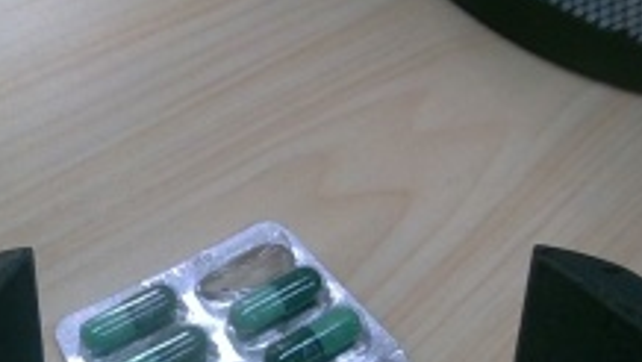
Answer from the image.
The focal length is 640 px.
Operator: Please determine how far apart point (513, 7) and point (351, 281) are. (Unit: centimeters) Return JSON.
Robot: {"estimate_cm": 10.5}
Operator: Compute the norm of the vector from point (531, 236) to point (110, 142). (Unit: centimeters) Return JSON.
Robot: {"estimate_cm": 11.0}
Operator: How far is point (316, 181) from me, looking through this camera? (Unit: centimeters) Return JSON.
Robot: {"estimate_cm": 16.6}
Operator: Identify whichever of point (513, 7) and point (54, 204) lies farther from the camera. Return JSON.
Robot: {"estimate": "point (513, 7)"}
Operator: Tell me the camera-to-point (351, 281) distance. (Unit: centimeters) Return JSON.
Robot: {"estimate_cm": 15.2}
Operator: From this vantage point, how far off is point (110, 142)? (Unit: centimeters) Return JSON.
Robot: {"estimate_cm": 15.9}
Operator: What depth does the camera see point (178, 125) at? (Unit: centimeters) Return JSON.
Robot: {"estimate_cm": 16.7}
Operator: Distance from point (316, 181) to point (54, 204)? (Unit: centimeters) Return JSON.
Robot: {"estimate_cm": 6.5}
